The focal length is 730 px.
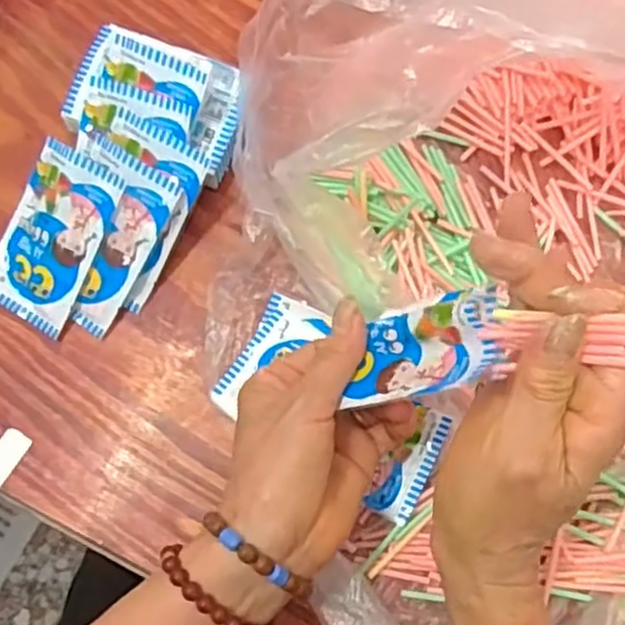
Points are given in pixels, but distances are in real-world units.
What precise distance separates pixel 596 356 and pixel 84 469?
0.296 metres

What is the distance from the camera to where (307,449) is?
1.050 ft

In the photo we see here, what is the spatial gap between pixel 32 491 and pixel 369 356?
8.70 inches

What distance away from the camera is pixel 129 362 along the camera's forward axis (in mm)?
445

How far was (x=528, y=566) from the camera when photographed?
0.952 ft

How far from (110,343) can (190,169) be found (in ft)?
0.377

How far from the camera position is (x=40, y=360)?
0.446m

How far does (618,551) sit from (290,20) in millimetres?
341

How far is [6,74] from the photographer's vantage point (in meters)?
0.507

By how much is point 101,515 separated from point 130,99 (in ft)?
0.806

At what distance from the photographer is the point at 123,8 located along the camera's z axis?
518 mm

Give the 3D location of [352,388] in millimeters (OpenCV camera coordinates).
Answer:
(20, 38, 347)

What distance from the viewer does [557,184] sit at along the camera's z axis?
18.39 inches

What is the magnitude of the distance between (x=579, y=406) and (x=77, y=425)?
0.955 feet

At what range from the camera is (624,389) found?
26.6cm

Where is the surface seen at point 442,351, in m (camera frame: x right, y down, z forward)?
(0.058, 0.019, 0.323)

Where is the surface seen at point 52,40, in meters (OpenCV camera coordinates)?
(-0.173, -0.178, 0.514)

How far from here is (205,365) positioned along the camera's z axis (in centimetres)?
44.1
